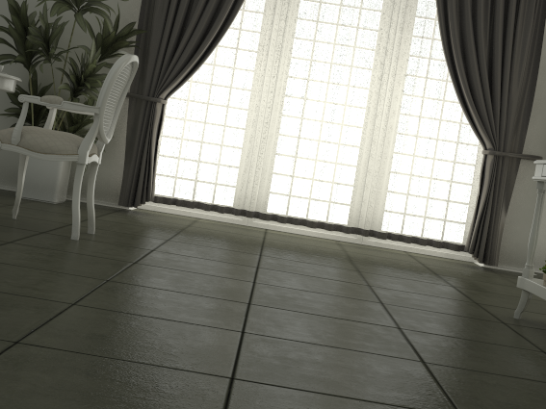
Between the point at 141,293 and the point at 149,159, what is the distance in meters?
3.57

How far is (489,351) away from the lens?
3291mm

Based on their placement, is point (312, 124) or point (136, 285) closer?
point (136, 285)

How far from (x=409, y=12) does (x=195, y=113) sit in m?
1.96

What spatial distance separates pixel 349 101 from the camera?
22.9ft

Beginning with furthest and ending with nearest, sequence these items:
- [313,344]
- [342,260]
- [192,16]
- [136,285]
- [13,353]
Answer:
1. [192,16]
2. [342,260]
3. [136,285]
4. [313,344]
5. [13,353]

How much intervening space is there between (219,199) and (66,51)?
1.75m

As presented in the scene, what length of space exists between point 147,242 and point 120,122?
2356 millimetres

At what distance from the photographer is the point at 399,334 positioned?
11.0ft

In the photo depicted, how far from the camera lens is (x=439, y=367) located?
286 cm

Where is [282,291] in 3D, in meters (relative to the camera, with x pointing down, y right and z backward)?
(0.40, 0.04, -3.97)

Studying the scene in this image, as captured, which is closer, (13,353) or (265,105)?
(13,353)

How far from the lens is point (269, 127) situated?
7002 millimetres

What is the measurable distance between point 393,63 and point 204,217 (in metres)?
2.07

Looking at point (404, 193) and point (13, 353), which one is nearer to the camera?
point (13, 353)

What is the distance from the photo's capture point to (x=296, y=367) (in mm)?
2526

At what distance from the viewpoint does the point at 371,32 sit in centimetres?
699

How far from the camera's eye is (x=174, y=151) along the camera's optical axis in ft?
23.1

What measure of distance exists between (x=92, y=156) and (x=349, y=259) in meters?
2.05

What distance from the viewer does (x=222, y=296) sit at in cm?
354

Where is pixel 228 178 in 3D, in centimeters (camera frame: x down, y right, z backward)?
(-22, -37, -700)

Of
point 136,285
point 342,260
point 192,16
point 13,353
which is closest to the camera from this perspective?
point 13,353

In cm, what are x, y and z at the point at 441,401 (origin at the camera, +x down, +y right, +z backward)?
(55, 47, -240)
